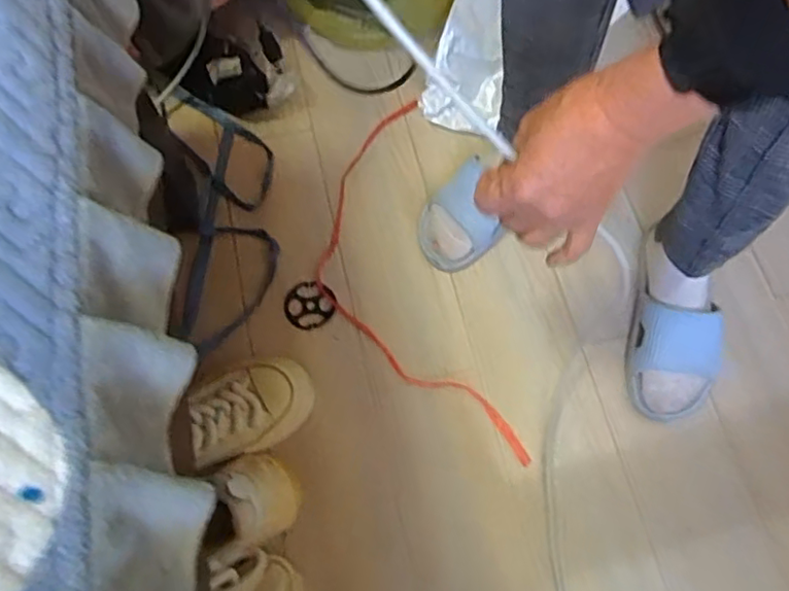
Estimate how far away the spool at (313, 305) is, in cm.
76.1
